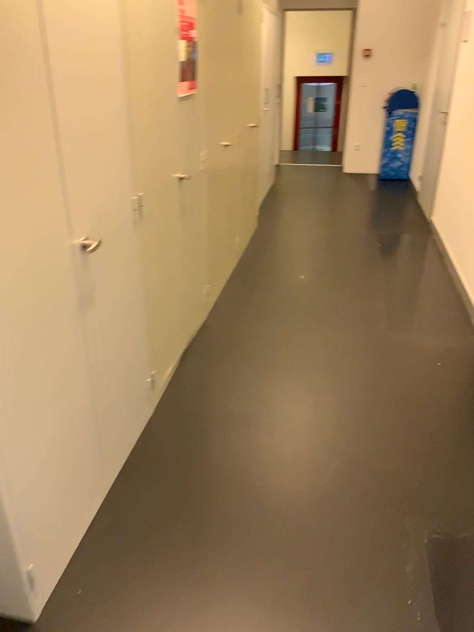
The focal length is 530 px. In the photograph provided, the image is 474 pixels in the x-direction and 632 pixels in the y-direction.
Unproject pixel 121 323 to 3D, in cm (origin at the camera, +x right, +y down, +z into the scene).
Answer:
(-43, 5, 195)

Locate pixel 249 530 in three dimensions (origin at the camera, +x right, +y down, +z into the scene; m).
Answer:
(0.05, 0.76, 1.80)

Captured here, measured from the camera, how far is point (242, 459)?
6.98 feet

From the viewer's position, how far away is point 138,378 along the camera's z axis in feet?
7.19

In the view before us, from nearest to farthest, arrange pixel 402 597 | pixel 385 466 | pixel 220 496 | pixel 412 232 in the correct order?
1. pixel 402 597
2. pixel 220 496
3. pixel 385 466
4. pixel 412 232

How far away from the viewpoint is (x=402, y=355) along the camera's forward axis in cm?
287

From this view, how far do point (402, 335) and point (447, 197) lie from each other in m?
1.92

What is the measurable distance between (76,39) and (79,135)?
0.82 ft

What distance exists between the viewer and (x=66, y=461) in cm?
162

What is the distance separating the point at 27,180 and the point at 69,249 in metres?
0.28

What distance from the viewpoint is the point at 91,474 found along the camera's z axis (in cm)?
182

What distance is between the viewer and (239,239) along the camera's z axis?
4254 mm

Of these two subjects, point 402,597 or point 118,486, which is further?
point 118,486

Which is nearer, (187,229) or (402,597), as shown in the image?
(402,597)

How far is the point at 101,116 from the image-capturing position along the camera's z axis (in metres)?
1.62

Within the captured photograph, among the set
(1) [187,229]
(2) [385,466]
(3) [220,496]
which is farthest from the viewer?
(1) [187,229]

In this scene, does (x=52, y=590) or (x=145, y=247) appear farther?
(x=145, y=247)

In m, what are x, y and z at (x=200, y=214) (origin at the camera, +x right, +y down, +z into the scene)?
(-0.20, -0.53, 2.95)

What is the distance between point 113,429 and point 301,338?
137cm

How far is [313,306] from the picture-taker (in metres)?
3.42

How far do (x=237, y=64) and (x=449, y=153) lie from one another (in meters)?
1.94

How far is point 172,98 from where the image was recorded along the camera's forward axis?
7.54 feet

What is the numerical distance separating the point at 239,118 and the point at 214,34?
100cm
